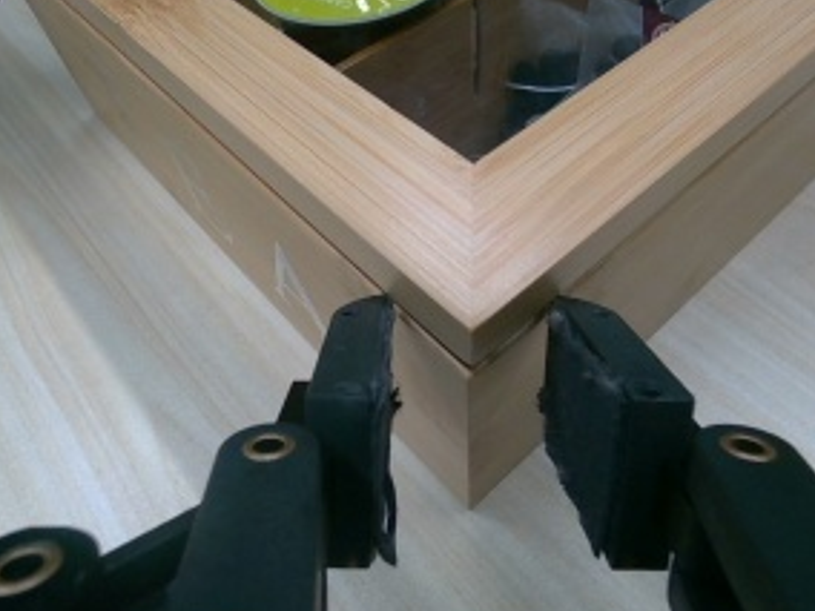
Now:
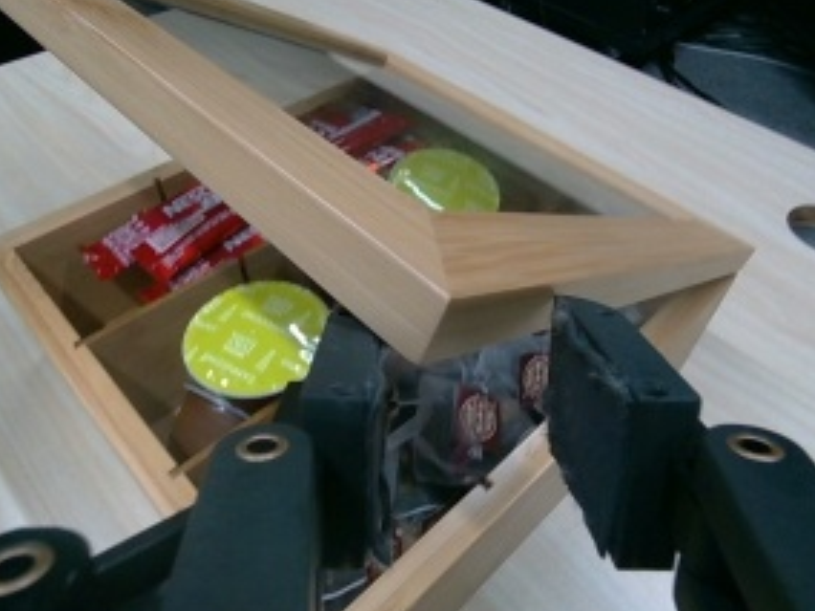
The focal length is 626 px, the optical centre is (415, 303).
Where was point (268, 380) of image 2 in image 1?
[369, 3]
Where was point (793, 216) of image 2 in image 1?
out of view
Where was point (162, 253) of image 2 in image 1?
out of view
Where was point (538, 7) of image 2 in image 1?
out of view
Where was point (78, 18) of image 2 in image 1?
out of view
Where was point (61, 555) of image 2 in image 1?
on the gripper
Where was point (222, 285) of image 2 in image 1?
out of view
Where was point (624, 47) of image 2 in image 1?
out of view
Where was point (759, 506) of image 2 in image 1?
on the gripper
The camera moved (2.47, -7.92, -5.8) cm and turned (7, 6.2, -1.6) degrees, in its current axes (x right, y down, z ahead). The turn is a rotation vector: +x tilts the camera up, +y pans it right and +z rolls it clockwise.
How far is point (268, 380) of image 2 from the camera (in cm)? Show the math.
Match in image 1: (369, 3)
Lens distortion: small
With the camera's turn undone = (369, 3) rotated by (-7, -6.2, 1.6) degrees = (311, 87)
Shift in y = 87 - 380 = -293 px
Pixels from centre = 87 - 303 = -216 px
Depth = (focal length * move down - pixels from centre * move ahead) / shift = (626 * (-7.92) - (-216) * (-5.8)) / (-293) = (-4957.92 - 1252.8) / (-293) = -6210.72 / (-293) = 21.2 cm
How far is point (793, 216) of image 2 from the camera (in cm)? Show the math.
Match in image 1: out of view, so can't triangulate
Depth ≈ 41.7 cm
